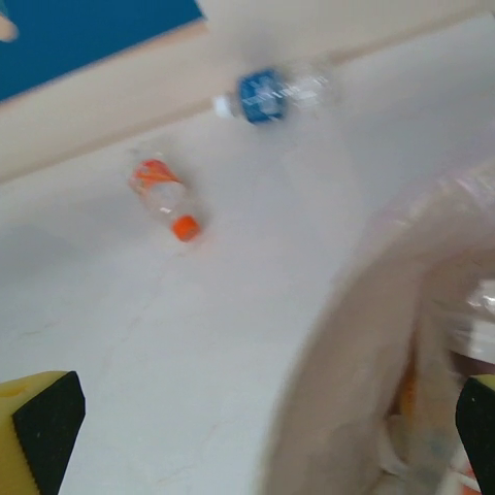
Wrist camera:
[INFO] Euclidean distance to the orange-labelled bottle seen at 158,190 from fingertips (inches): 17.4
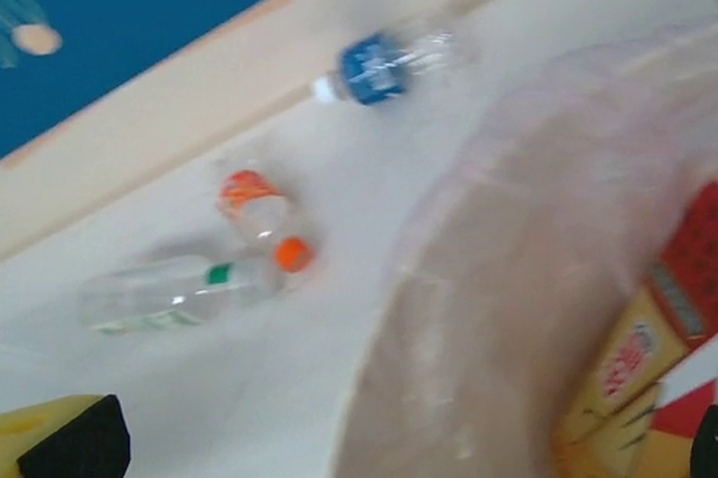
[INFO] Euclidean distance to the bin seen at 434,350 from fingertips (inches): 3.7
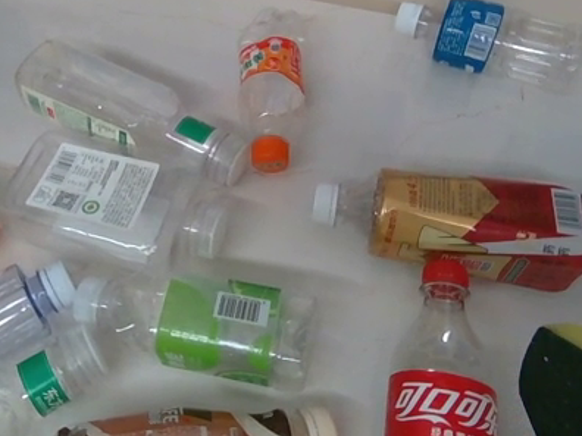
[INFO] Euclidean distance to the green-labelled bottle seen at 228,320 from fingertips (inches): 10.8
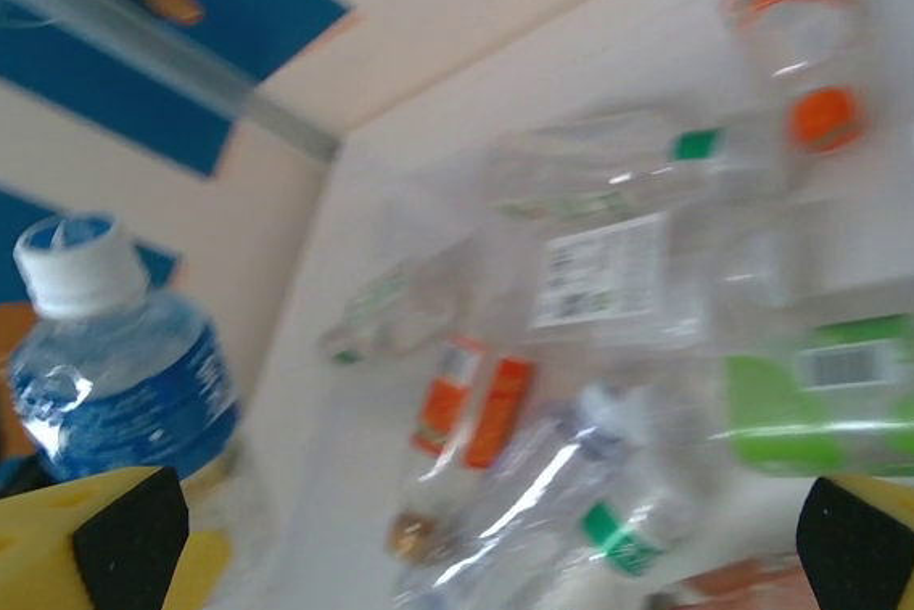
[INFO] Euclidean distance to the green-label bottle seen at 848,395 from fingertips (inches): 7.6
